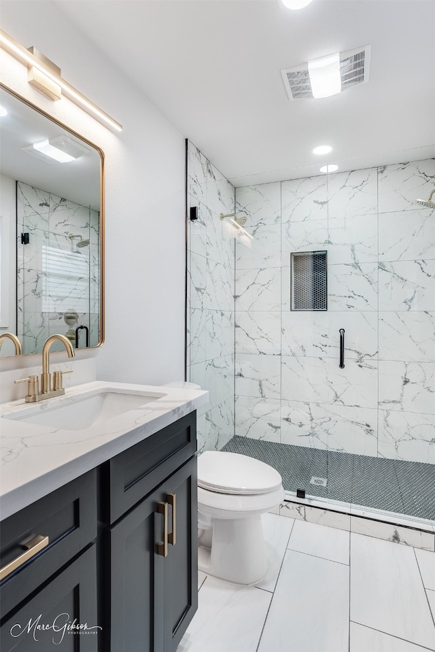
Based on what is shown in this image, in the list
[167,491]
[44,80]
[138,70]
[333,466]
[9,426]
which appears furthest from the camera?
[333,466]

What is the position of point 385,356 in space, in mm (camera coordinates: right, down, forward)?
(1203, 219, 2498)

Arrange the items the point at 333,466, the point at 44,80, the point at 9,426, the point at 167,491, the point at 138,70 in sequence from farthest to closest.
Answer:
1. the point at 333,466
2. the point at 138,70
3. the point at 44,80
4. the point at 167,491
5. the point at 9,426

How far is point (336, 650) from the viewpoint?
4.13 ft

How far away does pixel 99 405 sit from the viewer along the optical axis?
1.34 m

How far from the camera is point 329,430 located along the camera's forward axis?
259 centimetres

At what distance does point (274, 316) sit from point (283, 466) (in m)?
1.09

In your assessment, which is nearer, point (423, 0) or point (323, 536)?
point (423, 0)

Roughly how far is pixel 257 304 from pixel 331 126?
1.26 metres

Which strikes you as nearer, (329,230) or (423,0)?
(423,0)

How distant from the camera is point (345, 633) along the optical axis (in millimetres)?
1325

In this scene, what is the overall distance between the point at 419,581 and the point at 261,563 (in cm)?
72

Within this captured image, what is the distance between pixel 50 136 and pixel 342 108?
1.57 meters

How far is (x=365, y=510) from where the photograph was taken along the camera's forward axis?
2.02m

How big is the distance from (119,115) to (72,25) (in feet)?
1.15

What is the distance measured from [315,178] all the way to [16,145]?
6.78 feet

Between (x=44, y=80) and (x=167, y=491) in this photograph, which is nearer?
(x=167, y=491)

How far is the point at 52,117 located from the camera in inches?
50.4

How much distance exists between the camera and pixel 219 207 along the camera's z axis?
269 centimetres

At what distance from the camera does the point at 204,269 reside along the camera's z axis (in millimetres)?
2490

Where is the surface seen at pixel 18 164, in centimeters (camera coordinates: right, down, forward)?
(-67, -54, 117)

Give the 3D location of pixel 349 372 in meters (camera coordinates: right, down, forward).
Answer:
(0.97, 0.34, 2.55)

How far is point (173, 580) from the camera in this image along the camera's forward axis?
110 centimetres
